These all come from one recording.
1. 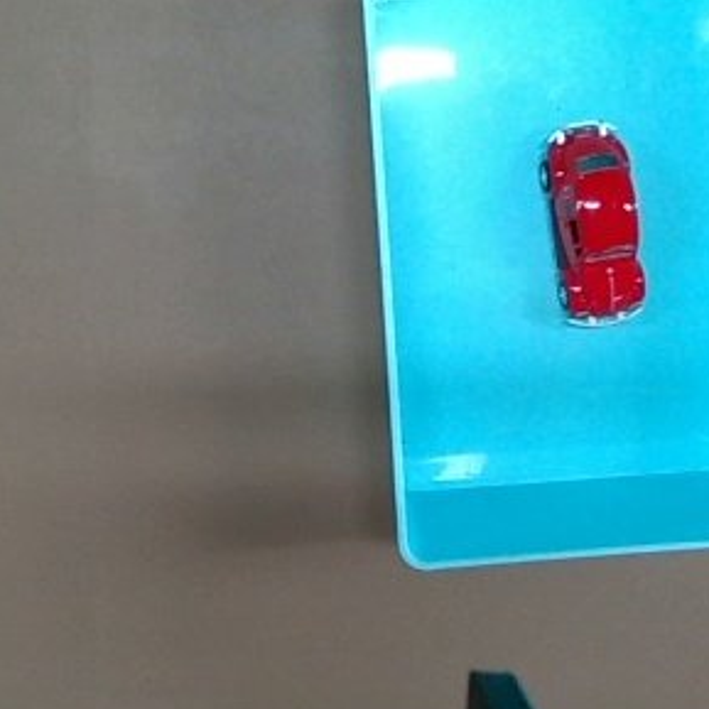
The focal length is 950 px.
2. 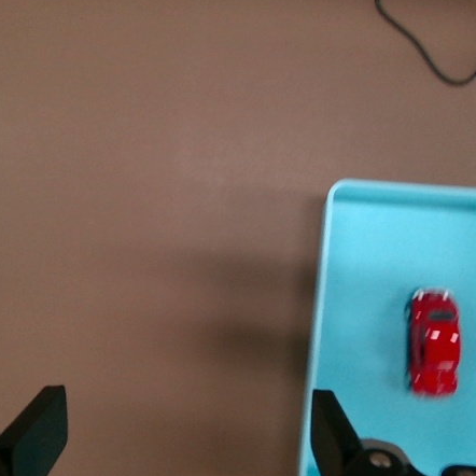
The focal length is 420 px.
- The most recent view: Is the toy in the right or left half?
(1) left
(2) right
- (2)
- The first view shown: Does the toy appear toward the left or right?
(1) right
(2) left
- (1)
